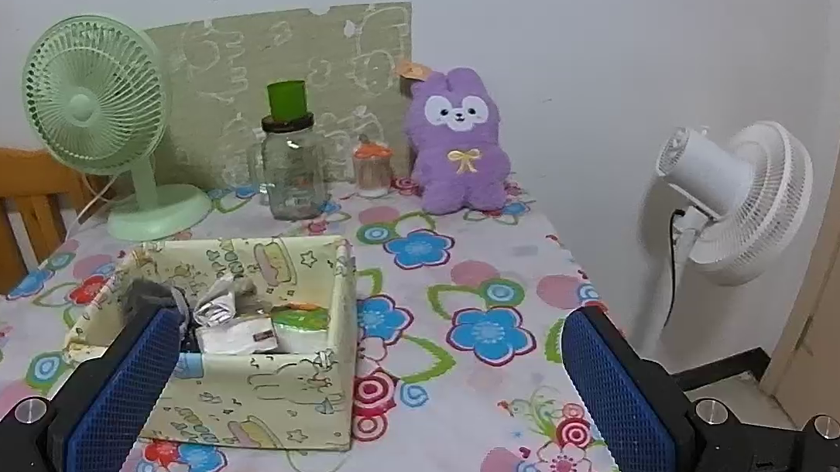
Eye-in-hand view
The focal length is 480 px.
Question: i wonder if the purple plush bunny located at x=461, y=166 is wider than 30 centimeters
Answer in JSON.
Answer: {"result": false}

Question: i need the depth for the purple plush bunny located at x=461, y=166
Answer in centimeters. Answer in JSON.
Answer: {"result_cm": 62.4}

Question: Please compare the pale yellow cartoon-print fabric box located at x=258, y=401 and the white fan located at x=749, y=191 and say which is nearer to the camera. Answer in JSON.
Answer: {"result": "pale yellow cartoon-print fabric box"}

